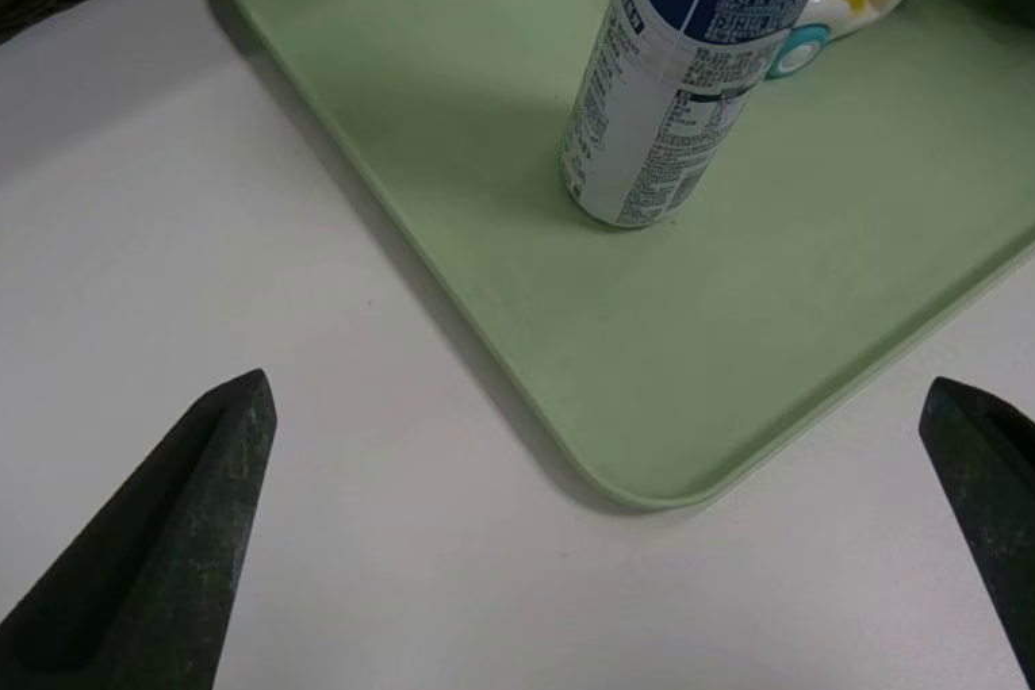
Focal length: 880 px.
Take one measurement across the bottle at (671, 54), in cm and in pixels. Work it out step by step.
Physical size ≈ 4.4 cm
Edge pixels: (604, 17), (745, 96)
Apparent size = √((745 - 604)² + (96 - 17)²) = 162 px
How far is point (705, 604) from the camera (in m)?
0.28
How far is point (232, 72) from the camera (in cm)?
31.0
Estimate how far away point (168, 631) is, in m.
0.09
